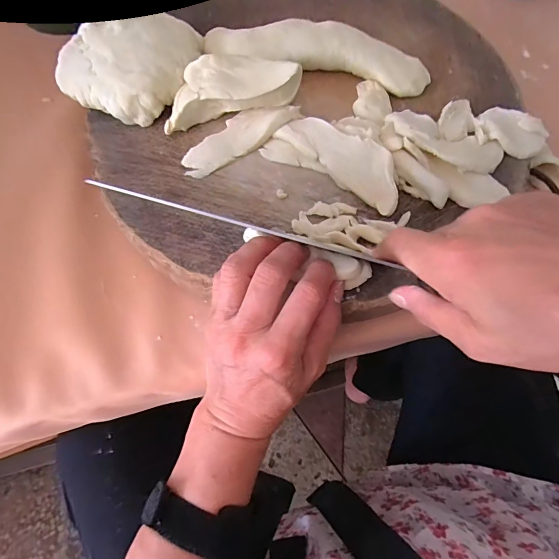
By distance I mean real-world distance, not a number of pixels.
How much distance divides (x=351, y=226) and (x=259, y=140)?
0.323ft

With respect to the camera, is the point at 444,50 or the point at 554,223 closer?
the point at 554,223

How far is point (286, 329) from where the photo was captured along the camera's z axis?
0.208m

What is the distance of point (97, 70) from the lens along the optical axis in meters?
0.284

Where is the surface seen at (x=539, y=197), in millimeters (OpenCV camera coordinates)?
(114, -36, 165)

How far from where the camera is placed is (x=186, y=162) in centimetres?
28.8

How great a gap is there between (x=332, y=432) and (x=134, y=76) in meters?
0.855

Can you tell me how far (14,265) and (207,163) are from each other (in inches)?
6.67

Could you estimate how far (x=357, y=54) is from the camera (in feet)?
1.025

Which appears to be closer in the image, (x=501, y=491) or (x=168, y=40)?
(x=168, y=40)

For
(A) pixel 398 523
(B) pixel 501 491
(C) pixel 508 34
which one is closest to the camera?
(A) pixel 398 523

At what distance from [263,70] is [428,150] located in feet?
0.451

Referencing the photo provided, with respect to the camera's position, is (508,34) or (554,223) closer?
(554,223)

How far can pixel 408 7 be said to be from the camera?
35.6 centimetres

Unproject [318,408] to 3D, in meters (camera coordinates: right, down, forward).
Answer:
(0.097, 0.320, 0.927)

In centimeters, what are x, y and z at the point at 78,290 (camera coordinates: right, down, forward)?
(-15.3, 0.8, 28.7)

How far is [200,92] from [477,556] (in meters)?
0.362

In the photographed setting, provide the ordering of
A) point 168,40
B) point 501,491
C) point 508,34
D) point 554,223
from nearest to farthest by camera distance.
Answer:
point 554,223, point 168,40, point 501,491, point 508,34

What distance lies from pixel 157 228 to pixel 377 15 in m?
0.292

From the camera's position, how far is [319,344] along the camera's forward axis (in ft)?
0.767

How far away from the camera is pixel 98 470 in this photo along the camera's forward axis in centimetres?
34.4

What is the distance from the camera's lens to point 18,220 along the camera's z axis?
0.307 m

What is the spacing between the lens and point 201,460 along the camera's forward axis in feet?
0.757
